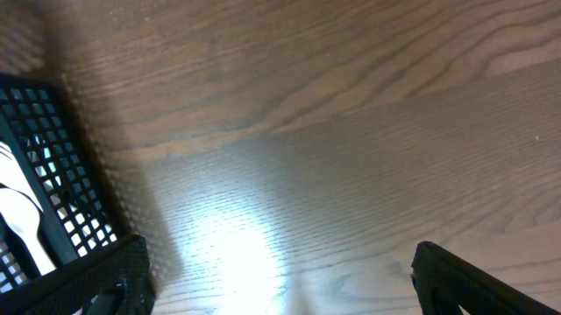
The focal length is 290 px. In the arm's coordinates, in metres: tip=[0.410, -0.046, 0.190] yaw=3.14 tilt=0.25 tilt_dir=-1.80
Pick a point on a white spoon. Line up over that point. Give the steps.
White spoon: at (18, 210)
Spot straight below the gripper: (267, 155)
Error right in the image ≈ -0.254 m
Error up in the image ≈ -0.054 m
Image right, in the arm's axes = (cos(yaw), sin(yaw)) = (cos(3.14), sin(3.14)) = (-1.000, 0.002)
Image up, in the arm's axes = (-sin(yaw), cos(yaw)) = (-0.002, -1.000)
Move = error right × image right + error up × image up = -0.254 × (-1.000, 0.002) + (-0.054) × (-0.002, -1.000) = (0.254, 0.053) m
New position = tip + move = (0.410, -0.046) + (0.254, 0.053) = (0.664, 0.007) m
Distance to move = √(0.254² + 0.053²) = 0.259 m
Lined up to begin with (within 0.02 m)? 0.259 ≥ 0.02, so no
